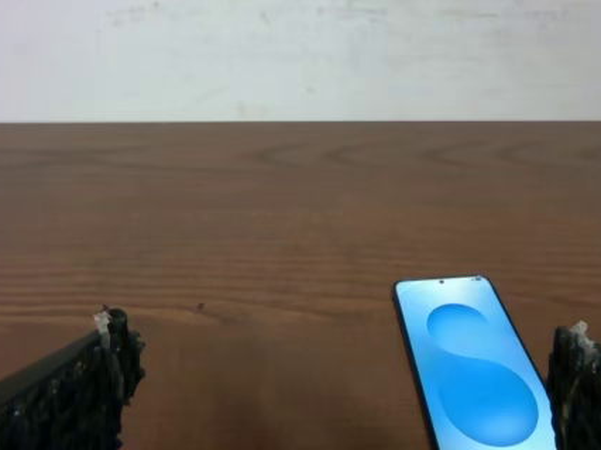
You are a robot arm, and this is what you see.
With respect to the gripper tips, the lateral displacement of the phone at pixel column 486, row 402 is 8 cm right.
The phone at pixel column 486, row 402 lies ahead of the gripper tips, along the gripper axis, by 11 cm.
